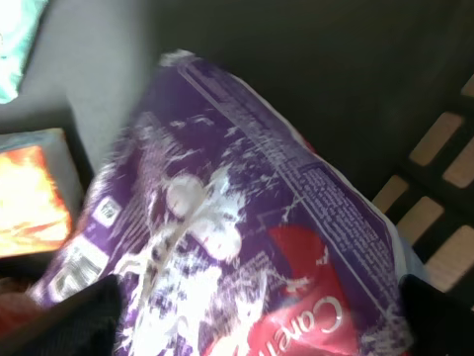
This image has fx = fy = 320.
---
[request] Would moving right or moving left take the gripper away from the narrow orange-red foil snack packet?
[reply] right
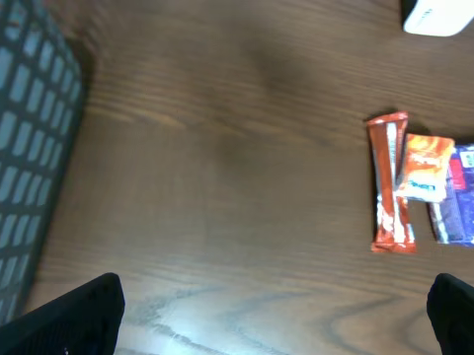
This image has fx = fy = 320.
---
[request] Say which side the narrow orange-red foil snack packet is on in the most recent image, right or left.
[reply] right
